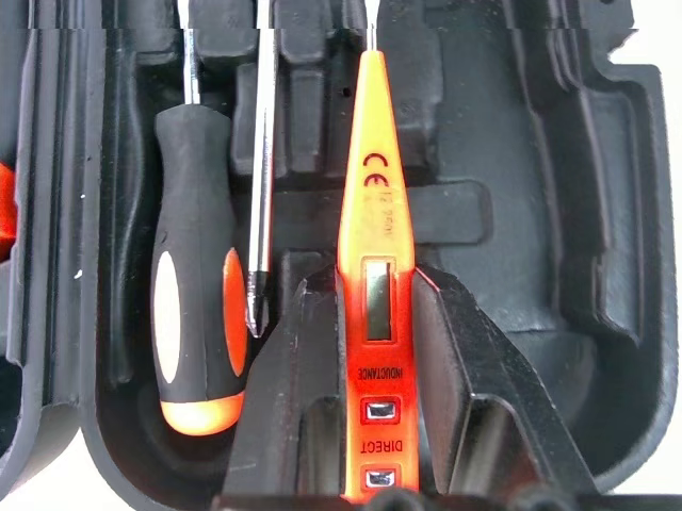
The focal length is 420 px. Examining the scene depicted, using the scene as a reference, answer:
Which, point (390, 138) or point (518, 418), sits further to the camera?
point (390, 138)

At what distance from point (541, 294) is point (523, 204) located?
27 mm

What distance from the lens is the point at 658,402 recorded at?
0.312 feet

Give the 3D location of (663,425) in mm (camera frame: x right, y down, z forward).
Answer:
(73, 38, 94)

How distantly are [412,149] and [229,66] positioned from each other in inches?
2.13

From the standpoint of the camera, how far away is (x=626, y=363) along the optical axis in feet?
0.34

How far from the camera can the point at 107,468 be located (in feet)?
0.30

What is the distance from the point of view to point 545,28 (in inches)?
4.59

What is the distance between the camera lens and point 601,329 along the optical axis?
10.6cm

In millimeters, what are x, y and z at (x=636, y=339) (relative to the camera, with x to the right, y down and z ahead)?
(72, 20, 101)

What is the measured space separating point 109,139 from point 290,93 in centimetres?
4.8

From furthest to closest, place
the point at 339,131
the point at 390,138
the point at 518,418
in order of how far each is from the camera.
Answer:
the point at 339,131
the point at 390,138
the point at 518,418

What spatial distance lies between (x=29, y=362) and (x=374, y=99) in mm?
100

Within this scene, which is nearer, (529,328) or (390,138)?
(390,138)

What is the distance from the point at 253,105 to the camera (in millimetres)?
111

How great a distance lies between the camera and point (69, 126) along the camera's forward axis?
0.10 meters

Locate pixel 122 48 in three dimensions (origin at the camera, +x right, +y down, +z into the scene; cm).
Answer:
(-5.8, -5.6, 11.1)

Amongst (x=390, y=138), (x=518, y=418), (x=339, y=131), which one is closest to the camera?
(x=518, y=418)

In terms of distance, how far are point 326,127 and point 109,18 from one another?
63 mm

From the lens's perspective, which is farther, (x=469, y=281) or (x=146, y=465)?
(x=469, y=281)

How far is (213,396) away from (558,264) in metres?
0.10

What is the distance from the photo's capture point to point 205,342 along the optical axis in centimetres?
9.9

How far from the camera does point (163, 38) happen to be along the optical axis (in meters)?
0.11
